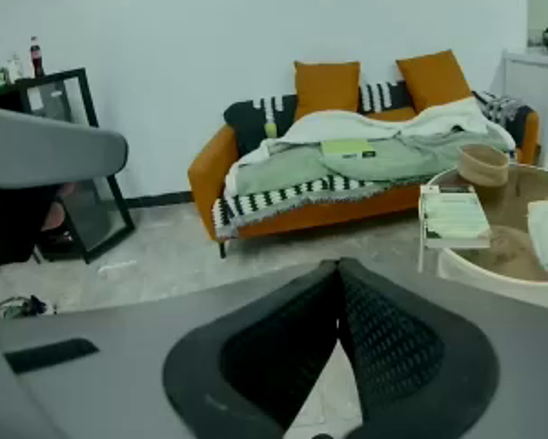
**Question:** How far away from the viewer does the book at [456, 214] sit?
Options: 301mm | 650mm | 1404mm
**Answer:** 650mm

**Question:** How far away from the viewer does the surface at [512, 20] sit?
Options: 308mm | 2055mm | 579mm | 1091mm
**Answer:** 1091mm

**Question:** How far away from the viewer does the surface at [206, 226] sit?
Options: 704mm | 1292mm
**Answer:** 1292mm

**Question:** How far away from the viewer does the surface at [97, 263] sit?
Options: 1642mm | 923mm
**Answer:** 1642mm

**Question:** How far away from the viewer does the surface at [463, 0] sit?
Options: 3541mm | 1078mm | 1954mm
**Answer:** 1078mm

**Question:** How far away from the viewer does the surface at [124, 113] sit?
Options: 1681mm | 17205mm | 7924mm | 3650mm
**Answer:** 1681mm

